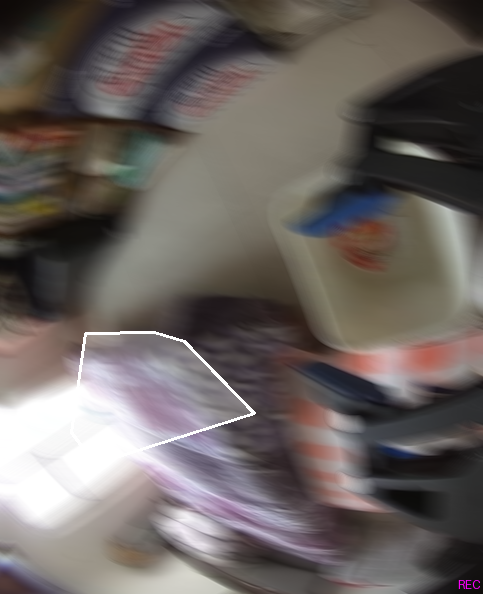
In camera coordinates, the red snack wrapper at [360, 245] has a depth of 39.7 cm.
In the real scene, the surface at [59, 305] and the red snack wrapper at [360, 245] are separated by 171.7 cm, point to point.
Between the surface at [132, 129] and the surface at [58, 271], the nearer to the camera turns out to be the surface at [132, 129].
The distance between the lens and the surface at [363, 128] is 6.2 cm.
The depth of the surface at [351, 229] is 38.3 cm.
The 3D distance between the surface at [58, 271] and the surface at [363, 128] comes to 105.7 cm.
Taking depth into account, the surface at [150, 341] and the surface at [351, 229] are 48.2 cm apart.
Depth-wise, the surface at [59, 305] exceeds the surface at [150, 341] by 72.9 cm.
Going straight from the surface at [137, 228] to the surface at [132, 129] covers 44.9 cm.
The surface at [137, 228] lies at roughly 86.3 cm from the camera.
